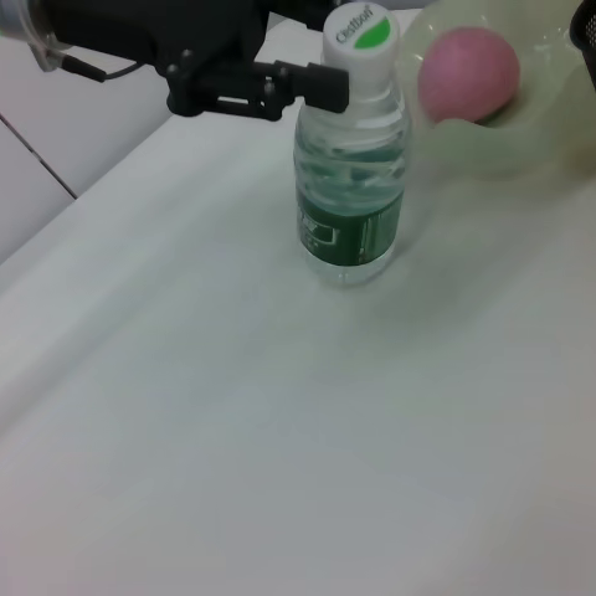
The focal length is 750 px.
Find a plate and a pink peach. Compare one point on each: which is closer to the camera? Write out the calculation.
Plate: at (529, 130), depth ≈ 40.2 cm
Pink peach: at (469, 73), depth ≈ 46.1 cm
Comparison: 40.2 < 46.1
Closer: plate
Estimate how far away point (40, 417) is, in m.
0.549
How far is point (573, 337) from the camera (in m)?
0.345
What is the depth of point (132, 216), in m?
0.737
